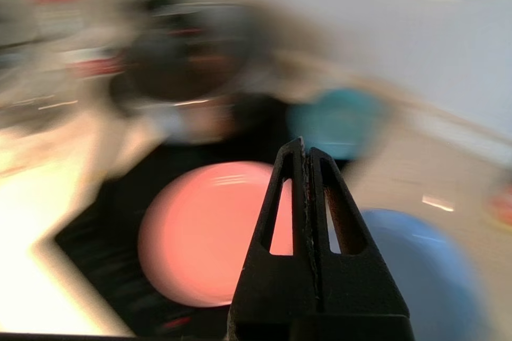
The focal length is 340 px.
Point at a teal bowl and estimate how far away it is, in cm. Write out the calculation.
Pixel: (334, 120)
Edges: (309, 102), (371, 141)
Span in pixels = sqrt((371 - 309)**2 + (141 - 102)**2) = 73 px
Physical span ~ 12.5 cm
Distance = focal length * physical span / span in pixels = 340 * 12.5 / 73 = 58.2 cm
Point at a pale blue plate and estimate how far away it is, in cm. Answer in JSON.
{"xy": [422, 274], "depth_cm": 40.7}
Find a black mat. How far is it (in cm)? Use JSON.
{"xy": [100, 242], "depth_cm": 49.4}
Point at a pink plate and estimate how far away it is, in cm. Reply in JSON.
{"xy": [205, 235], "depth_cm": 47.0}
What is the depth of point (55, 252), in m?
0.496
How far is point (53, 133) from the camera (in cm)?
63.5
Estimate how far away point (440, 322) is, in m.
0.375
